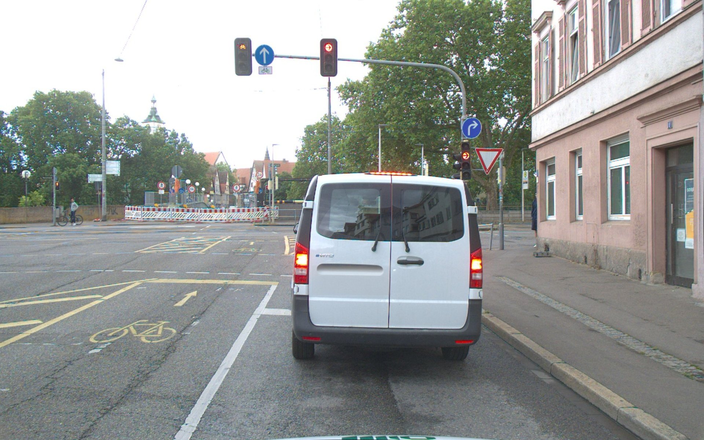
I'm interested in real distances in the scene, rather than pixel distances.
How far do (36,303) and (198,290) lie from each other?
8.49 feet

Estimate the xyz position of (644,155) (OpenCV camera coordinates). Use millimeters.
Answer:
(5753, -1164, 11862)

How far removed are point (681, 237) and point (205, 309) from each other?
8.67m

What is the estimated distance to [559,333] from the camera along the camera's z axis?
23.7ft

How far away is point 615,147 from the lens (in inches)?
553

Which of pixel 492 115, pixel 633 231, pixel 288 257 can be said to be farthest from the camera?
pixel 492 115

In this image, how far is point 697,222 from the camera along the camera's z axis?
9.98m

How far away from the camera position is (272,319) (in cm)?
823

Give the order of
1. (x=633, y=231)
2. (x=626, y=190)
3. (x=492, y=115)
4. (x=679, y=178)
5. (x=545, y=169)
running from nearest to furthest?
(x=679, y=178), (x=633, y=231), (x=626, y=190), (x=545, y=169), (x=492, y=115)

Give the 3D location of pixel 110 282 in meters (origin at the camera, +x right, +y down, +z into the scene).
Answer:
(-4.81, 1.22, 11.54)

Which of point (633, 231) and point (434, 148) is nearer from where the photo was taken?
point (633, 231)

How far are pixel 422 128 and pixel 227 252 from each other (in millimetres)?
25915

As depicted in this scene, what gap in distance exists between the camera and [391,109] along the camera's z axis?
42.4 metres

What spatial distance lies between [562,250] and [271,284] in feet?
30.0

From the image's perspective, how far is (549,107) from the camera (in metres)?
17.9

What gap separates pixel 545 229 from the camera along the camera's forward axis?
18.6 metres

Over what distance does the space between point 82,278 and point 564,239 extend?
12486 millimetres

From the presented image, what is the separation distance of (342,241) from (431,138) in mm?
38521

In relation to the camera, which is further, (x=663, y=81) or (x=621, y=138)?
(x=621, y=138)

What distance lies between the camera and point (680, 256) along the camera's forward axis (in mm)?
11205

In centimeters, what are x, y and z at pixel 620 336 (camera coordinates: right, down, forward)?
(327, 143, 737)

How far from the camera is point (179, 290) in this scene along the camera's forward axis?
10.6 meters

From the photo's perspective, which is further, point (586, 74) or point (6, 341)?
point (586, 74)
